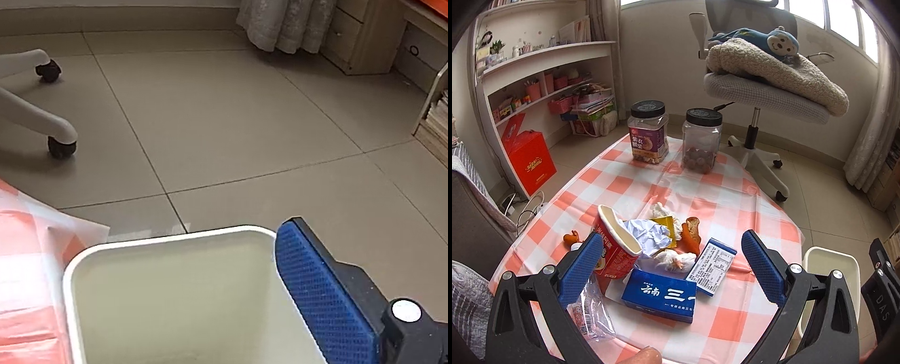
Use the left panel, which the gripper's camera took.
Q1. I want the one farther from the camera, the white trash bin @ column 94, row 343 or the spot at pixel column 115, row 202.
1: the white trash bin @ column 94, row 343
2: the spot at pixel column 115, row 202
A1. 2

Q2. Which is further off, the spot at pixel column 215, row 163 or the spot at pixel column 188, row 344?
1: the spot at pixel column 215, row 163
2: the spot at pixel column 188, row 344
A2. 1

Q3. For the spot at pixel column 4, row 195 and the spot at pixel column 53, row 37, which is farther from the camera?
1: the spot at pixel column 53, row 37
2: the spot at pixel column 4, row 195
A3. 1

Q4. Which has more distance from the camera: the spot at pixel column 168, row 247 or the spot at pixel column 341, row 49?
1: the spot at pixel column 168, row 247
2: the spot at pixel column 341, row 49
A4. 2

Q5. Compute the norm of the vector from the spot at pixel column 168, row 247 to the white trash bin @ column 94, row 343.
1: 28 centimeters
2: 17 centimeters
A5. 2

Q6. How long would a straight line from the spot at pixel column 341, row 49 to the spot at pixel column 188, row 344 be?
1: 77 centimeters
2: 359 centimeters
3: 129 centimeters
4: 215 centimeters
A6. 3

